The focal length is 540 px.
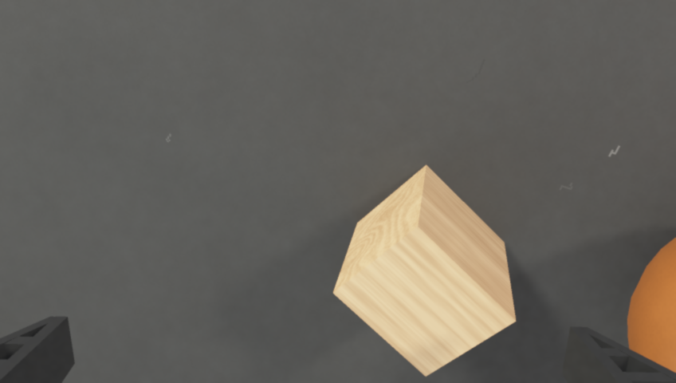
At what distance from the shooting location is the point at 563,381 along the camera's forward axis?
18.9cm

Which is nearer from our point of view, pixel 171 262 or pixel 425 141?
pixel 425 141

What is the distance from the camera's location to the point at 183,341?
8.55 inches

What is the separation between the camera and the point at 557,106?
150 millimetres

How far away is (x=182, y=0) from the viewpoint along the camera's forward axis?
15.8cm

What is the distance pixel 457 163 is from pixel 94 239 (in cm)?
13.7

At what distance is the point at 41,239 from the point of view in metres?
0.209

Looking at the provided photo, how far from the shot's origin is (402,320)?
143 mm

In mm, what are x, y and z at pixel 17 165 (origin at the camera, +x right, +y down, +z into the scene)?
(-116, -9, 196)

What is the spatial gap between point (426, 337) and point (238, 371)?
103 millimetres

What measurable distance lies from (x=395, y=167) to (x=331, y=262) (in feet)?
0.139

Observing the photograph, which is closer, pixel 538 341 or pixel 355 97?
pixel 355 97

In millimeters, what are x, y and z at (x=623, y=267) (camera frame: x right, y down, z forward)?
(88, 23, 166)

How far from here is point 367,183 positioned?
0.562 feet

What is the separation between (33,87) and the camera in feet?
0.593

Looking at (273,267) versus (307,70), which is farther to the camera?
(273,267)

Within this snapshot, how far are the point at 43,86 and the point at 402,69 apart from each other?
11.9cm
